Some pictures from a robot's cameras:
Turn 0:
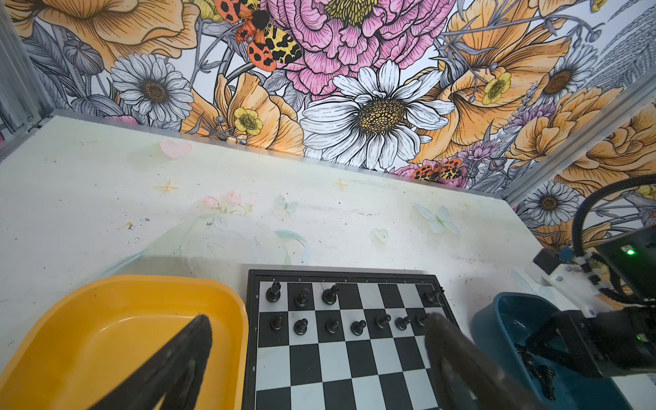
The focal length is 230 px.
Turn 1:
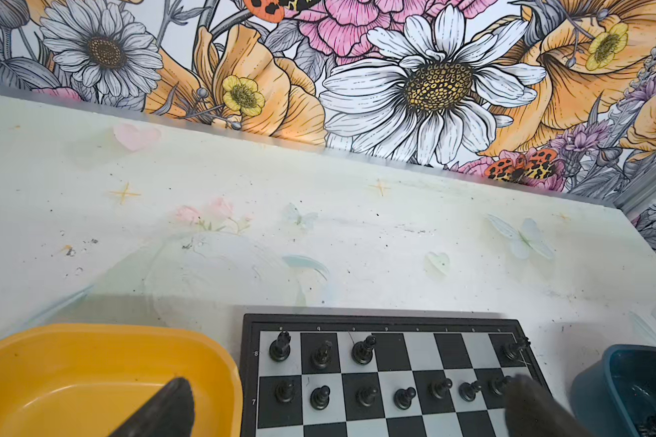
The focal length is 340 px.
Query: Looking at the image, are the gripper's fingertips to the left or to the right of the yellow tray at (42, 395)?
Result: Right
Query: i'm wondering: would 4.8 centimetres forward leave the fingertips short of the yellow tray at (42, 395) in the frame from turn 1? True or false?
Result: True
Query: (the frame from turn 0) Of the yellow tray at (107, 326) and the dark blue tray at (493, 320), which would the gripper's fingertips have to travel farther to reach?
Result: The dark blue tray
